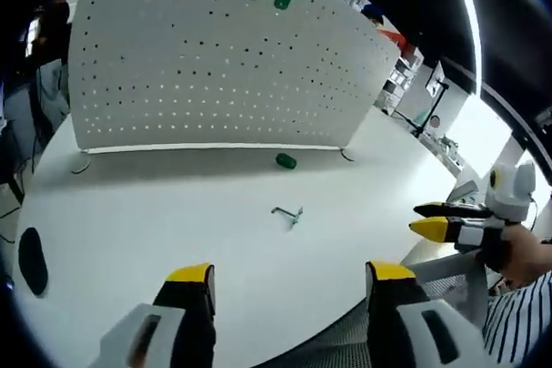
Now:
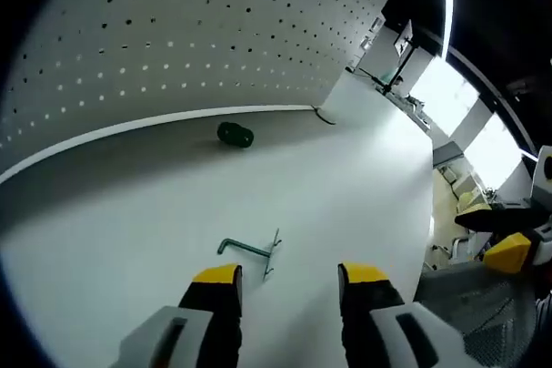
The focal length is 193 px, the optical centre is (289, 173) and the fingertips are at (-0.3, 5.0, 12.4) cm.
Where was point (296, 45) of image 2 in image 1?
[322, 96]
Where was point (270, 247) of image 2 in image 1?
[296, 213]
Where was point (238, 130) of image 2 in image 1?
[287, 158]
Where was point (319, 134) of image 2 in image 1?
[341, 166]
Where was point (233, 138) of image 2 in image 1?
[284, 162]
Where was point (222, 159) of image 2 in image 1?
[277, 173]
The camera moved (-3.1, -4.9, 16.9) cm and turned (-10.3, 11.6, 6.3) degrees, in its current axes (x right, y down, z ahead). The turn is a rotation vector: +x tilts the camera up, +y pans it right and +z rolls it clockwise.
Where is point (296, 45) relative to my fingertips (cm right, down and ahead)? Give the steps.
In image 1: (322, 96)
Lens distortion: too large to triangulate
Depth by eye: about 24.0 cm
Right of the camera: about 1.0 cm
Down from the camera: about -19.1 cm
From the fingertips = (right, down, depth) - fingertips = (1.0, -19.1, 24.0) - (-0.3, 5.0, 12.4) = (1.3, -24.1, 11.6) cm
Between the fingers? no
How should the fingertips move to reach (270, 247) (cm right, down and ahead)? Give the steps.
In image 1: (296, 213)
Lens distortion: small
With the camera's turn undone = (296, 213) rotated by (10.3, -11.6, -6.3) degrees = (259, 179)
Disparity in y = 179 - 247 = -68 px
Pixels from centre = 179 - 173 = 6 px
Depth = (focal length * move down - pixels from centre * move ahead) / disparity = (193 * (-4.9) - 6 * 16.9) / (-68) = (-945.7 - 101.4) / (-68) = -1047.1 / (-68) = 15.4 cm
Right of the camera: about -1.6 cm
Down from the camera: about 6.2 cm
From the fingertips = (right, down, depth) - fingertips = (-1.6, 6.2, 15.4) - (-0.3, 5.0, 12.4) = (-1.3, 1.2, 3.0) cm
Between the fingers? no
